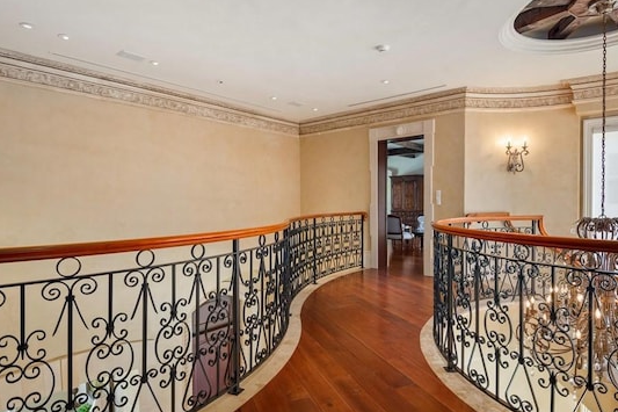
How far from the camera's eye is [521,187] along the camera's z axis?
213 inches

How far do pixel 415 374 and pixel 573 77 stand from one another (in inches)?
185

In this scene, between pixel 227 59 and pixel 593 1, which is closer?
pixel 593 1

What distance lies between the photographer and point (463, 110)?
5.42m

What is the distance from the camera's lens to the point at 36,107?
15.0 ft

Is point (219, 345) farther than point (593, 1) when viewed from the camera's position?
No

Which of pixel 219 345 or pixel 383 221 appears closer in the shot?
pixel 219 345

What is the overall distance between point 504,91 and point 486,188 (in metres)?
1.49

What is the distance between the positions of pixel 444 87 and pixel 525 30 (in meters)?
1.47

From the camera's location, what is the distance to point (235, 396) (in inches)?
96.0

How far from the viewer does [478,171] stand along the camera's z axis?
5437 mm

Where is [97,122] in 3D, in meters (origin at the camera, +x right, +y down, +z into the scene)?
(-2.84, -1.12, 5.06)

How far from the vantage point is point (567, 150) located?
16.8 ft

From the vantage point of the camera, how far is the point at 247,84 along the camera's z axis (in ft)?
17.4

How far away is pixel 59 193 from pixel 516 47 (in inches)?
227

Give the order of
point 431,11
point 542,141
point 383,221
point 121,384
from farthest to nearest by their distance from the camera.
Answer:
point 383,221 → point 542,141 → point 431,11 → point 121,384

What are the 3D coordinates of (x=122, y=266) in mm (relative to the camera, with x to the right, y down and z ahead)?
(-2673, 874, 5315)

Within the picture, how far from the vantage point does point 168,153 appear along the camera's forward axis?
5744mm

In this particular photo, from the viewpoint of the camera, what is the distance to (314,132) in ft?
24.8

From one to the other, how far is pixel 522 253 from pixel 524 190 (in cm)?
166

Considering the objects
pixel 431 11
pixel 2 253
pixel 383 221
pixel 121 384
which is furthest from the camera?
pixel 383 221

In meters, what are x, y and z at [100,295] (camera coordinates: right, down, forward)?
(-2.79, 1.20, 4.96)

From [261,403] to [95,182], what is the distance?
13.2 feet
